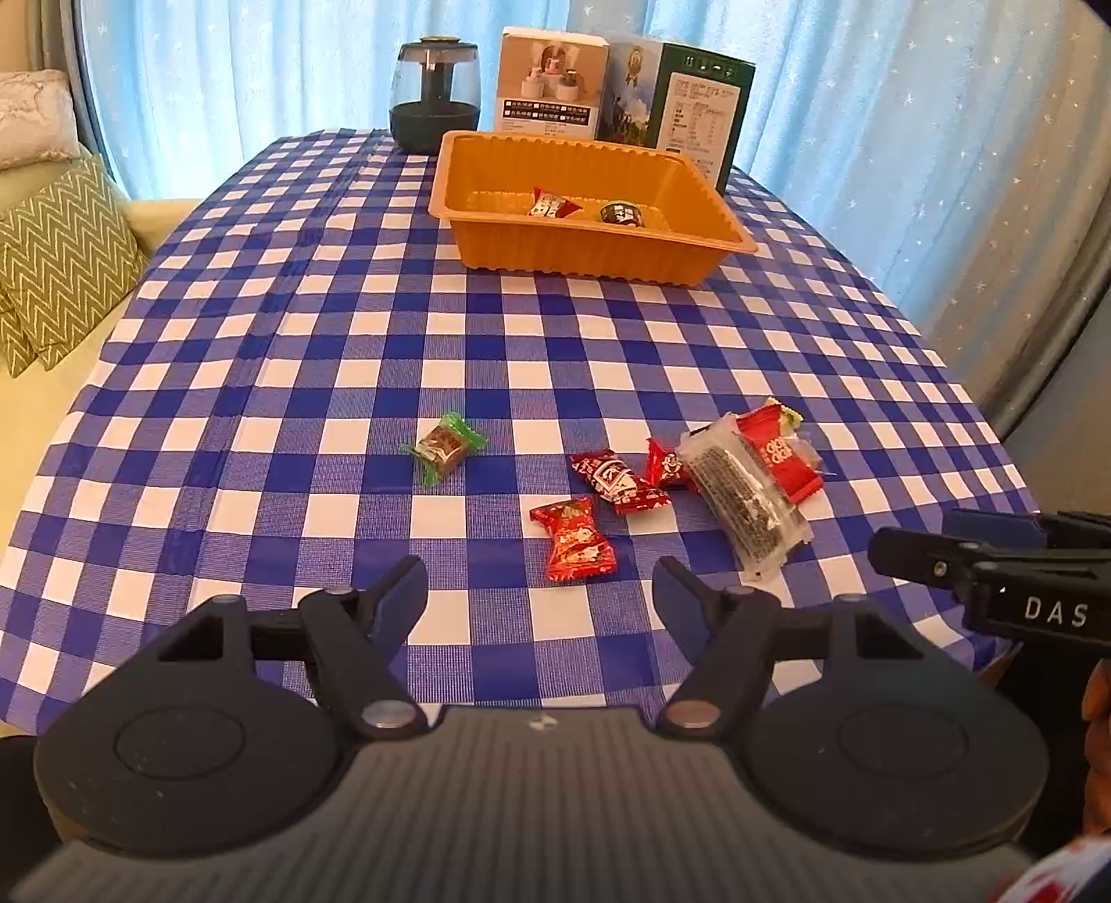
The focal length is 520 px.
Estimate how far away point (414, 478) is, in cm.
27.5
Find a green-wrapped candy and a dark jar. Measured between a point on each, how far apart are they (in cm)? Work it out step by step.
Green-wrapped candy: pixel (445, 445), depth ≈ 27.6 cm
Dark jar: pixel (435, 98), depth ≈ 58.2 cm
Gap across the image ≈ 47.5 cm
Depth gap = 58.2 - 27.6 = 30.6 cm
Straight-line distance = sqrt(gap across the image^2 + depth gap^2) = sqrt(47.5^2 + 30.6^2) = 56.5 cm
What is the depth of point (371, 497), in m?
0.262
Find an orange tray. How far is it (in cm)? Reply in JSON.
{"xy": [591, 261], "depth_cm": 41.6}
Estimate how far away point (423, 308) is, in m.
0.377
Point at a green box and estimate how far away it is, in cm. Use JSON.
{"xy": [695, 105], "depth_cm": 50.2}
